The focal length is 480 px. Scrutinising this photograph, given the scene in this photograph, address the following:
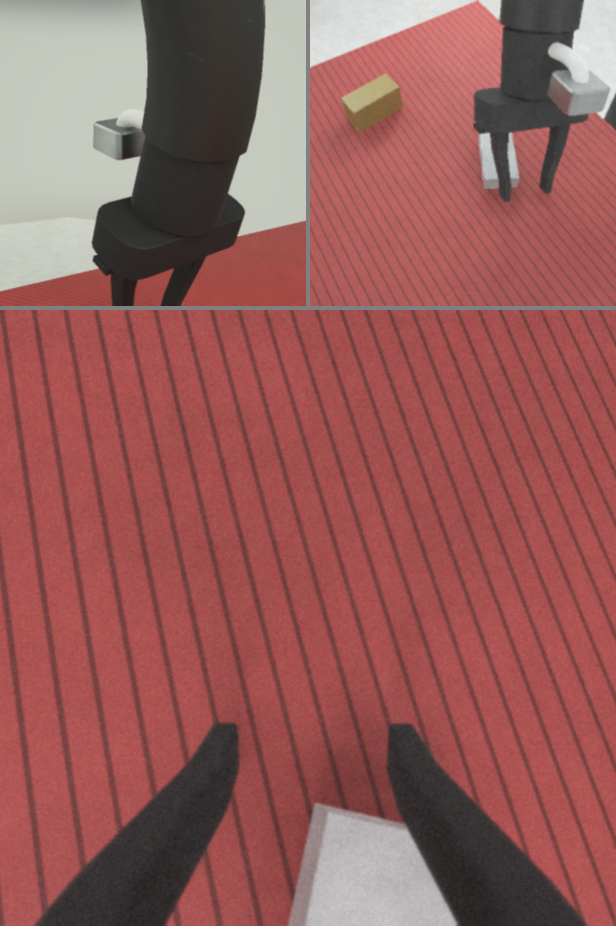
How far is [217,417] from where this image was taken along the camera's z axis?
0.18m

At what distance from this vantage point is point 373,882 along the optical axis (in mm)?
127

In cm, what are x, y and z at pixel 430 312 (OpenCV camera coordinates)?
(5.5, -13.8, 21.5)

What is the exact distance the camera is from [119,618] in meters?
0.16

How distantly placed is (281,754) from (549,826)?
0.09m

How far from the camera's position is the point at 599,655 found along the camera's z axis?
0.18 meters

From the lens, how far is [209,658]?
0.16 metres

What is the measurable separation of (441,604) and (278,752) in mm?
79

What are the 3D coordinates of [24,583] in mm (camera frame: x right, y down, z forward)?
(-91, -11, 155)

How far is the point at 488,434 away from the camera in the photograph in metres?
0.20

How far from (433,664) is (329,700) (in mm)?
40

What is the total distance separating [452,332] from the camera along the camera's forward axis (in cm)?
21.4

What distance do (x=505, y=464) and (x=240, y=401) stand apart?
4.38 inches

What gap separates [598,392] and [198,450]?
0.604ft

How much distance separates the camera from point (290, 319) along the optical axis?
20.1 centimetres

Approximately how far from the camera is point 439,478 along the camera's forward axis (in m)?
0.19

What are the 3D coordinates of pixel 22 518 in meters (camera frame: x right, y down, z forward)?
(-0.095, -0.033, 0.161)
